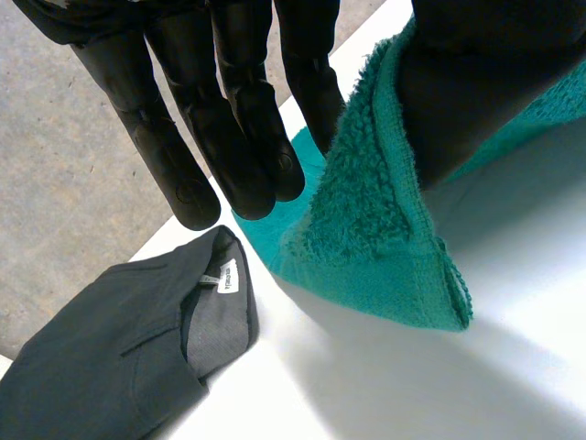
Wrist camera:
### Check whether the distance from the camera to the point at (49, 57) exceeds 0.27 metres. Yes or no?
Yes

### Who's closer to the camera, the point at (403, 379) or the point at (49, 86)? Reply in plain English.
Looks like the point at (403, 379).

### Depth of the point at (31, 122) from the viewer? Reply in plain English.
About 0.549 metres from the camera.

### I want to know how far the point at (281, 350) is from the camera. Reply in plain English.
The camera is 0.228 metres from the point at (281, 350).

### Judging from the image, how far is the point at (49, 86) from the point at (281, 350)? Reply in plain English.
The distance is about 0.572 metres.

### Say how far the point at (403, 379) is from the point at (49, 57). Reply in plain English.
Just about 0.655 metres.

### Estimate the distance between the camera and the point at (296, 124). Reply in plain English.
0.555 metres, roughly.

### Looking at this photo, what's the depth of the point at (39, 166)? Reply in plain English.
Depth: 0.564 metres.

